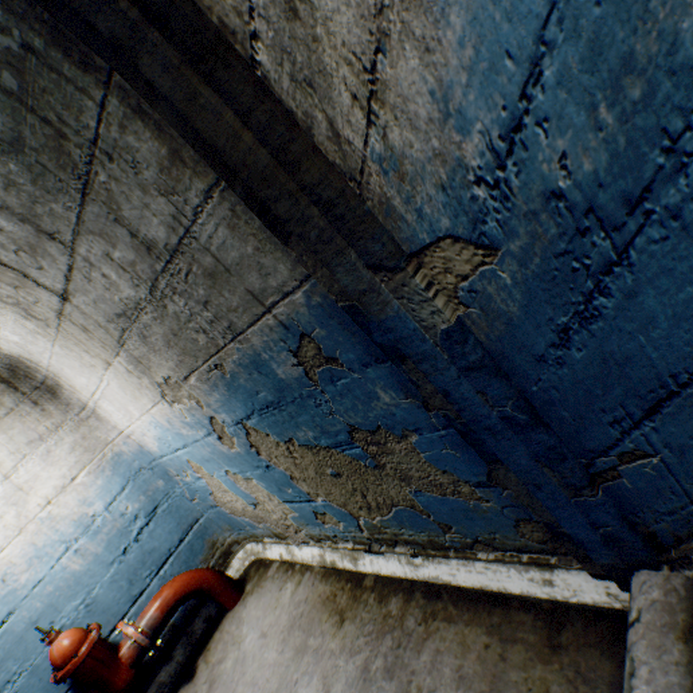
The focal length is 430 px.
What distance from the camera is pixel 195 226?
1333 millimetres

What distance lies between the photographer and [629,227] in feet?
2.53

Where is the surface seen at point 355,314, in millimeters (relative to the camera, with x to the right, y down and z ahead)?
(26, -85, 1200)

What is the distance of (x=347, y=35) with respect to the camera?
0.79 m

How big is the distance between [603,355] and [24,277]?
241 centimetres

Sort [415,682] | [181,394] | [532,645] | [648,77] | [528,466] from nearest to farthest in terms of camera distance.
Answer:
[648,77], [528,466], [532,645], [415,682], [181,394]

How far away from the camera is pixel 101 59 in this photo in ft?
3.48

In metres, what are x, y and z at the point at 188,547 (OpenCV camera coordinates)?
(-1.35, 1.73, 3.64)

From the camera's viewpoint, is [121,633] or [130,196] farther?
[121,633]

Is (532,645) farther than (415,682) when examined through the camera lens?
No

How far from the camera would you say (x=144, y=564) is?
3.42 meters

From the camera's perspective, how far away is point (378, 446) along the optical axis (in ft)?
5.55

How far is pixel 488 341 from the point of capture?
1.09 m

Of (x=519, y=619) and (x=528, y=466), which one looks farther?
(x=519, y=619)

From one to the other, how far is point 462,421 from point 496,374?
0.79 feet

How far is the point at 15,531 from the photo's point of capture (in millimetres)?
3042

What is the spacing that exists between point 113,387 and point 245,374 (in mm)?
1411

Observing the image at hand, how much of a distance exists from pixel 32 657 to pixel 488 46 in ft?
13.5

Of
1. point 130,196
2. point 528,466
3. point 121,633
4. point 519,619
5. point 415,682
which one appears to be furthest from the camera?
point 121,633

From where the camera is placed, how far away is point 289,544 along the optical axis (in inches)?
128

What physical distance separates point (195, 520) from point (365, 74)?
3795mm

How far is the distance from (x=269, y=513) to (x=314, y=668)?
3.27 ft

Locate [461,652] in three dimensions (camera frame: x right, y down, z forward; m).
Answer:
(0.50, 1.32, 1.79)
